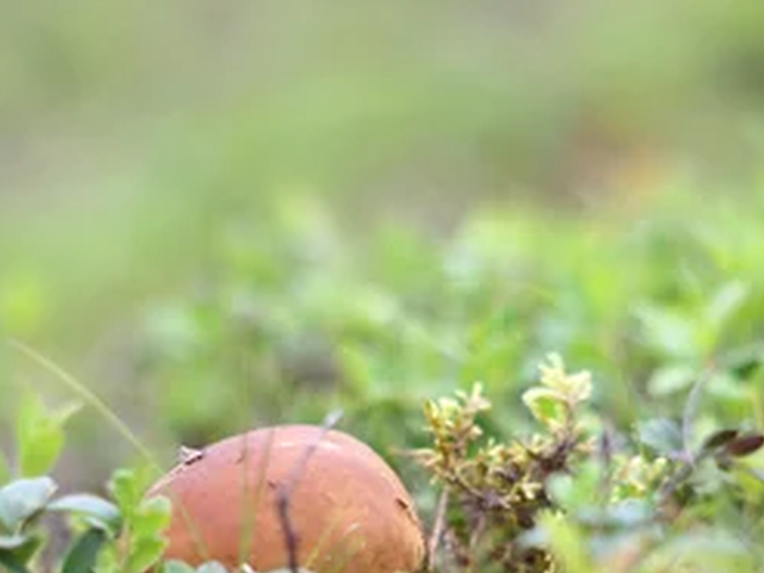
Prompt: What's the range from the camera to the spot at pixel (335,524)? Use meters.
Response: Estimated at 0.661 m.

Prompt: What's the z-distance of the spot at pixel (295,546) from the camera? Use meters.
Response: It's 0.648 m away.

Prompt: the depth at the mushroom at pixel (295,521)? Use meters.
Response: Its depth is about 0.663 m.

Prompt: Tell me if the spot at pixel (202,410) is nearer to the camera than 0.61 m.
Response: no

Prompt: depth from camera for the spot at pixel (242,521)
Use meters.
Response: 0.658 m from the camera.

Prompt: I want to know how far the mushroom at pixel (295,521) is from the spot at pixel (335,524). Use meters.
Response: They're about 0.010 m apart.

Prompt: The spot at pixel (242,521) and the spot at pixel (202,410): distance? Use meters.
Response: I'd say 0.236 m.

